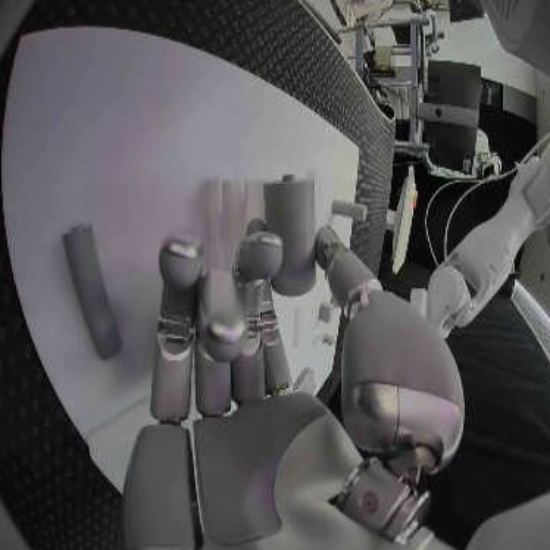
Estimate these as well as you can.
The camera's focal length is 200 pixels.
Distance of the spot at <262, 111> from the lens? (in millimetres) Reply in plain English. I'd say 130 mm.
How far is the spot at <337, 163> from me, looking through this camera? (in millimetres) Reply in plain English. The depth is 232 mm.
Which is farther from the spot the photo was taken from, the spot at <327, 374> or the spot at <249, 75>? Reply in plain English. It's the spot at <327, 374>.
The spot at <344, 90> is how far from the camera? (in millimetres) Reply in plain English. It's about 220 mm away.
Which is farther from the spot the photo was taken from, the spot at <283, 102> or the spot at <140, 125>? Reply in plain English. That would be the spot at <283, 102>.
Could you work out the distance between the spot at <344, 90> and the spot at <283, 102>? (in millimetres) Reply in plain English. Straight line: 151 mm.
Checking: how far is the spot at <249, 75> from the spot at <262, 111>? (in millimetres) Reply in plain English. About 24 mm apart.
